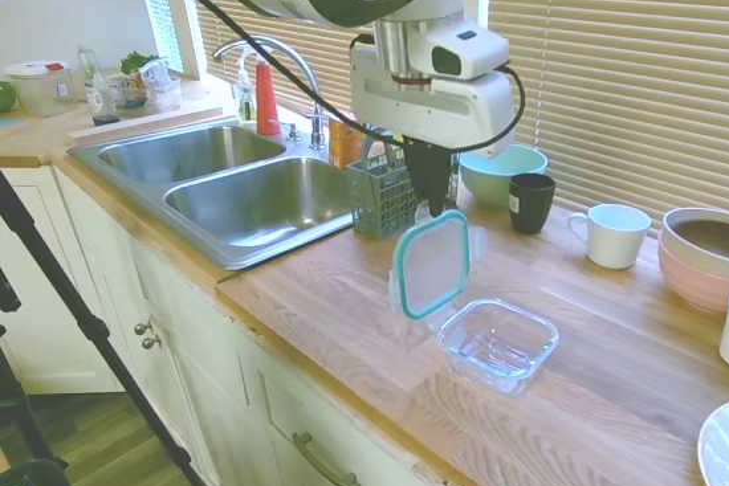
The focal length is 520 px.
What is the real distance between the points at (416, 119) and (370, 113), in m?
0.071
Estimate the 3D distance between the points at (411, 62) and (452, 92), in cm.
4.6
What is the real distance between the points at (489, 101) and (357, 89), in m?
0.180
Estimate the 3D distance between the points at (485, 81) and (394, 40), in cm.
9.1
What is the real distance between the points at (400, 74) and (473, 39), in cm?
8.1
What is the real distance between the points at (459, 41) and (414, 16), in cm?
4.5
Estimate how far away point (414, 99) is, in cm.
52.8
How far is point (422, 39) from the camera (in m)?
0.459
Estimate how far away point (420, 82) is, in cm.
50.0
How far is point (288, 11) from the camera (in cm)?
43.2
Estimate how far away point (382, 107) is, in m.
0.565
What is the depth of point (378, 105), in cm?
56.7
